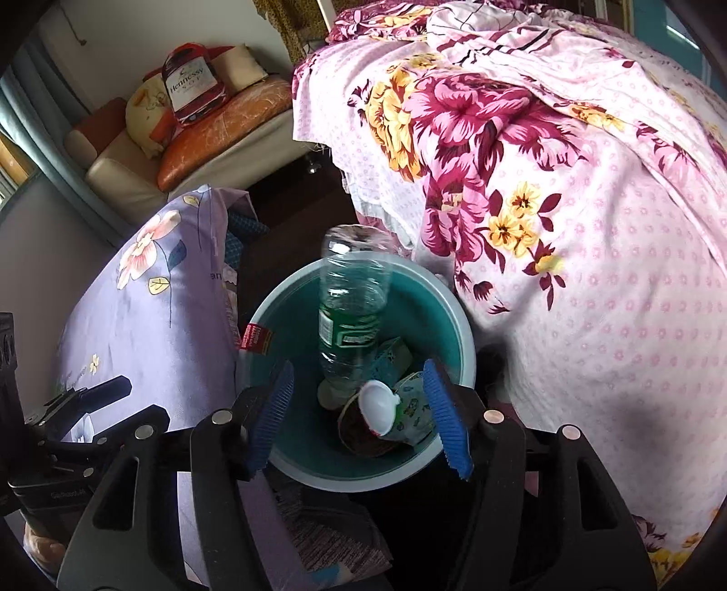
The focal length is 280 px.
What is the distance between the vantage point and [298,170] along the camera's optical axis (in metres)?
1.201

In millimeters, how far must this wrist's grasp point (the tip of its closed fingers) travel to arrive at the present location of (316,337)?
243

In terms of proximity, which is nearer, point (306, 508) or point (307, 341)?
point (306, 508)

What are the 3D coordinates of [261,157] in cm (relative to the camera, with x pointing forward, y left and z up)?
(93.4, 37.3, 51.8)

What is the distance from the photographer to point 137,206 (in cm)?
80.4

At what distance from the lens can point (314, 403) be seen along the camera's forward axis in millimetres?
382

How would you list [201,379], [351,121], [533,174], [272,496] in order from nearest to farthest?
[533,174]
[272,496]
[201,379]
[351,121]

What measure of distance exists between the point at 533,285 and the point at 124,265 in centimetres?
56.8

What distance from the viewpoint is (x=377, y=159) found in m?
0.330

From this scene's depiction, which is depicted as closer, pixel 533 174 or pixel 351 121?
pixel 533 174

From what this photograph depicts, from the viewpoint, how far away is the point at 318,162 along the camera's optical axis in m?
1.157

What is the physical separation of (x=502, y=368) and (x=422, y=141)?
0.815 ft

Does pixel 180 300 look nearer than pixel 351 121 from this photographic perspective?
Yes

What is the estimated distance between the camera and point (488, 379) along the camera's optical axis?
32.0 cm

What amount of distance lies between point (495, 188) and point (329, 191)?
1.029 m

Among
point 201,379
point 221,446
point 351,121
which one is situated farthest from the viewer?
point 351,121

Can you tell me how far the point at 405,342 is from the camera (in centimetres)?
44.4

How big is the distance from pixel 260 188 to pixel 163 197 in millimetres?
475

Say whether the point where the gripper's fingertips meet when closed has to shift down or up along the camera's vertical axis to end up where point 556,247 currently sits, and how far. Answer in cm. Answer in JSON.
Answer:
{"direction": "up", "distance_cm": 6.3}

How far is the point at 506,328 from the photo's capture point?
0.714ft

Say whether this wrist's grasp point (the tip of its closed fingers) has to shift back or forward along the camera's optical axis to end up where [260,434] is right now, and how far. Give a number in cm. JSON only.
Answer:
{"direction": "back", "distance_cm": 5.6}

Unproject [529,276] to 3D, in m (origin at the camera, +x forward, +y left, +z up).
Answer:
(0.156, -0.110, 0.011)

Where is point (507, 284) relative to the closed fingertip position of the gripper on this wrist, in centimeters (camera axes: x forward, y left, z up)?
(4.8, -10.4, 4.2)

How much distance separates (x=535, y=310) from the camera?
18.0cm

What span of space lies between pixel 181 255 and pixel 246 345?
0.167m

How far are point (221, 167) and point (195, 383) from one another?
930mm

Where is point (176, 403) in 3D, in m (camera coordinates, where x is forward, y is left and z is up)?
(0.209, 0.173, -0.104)
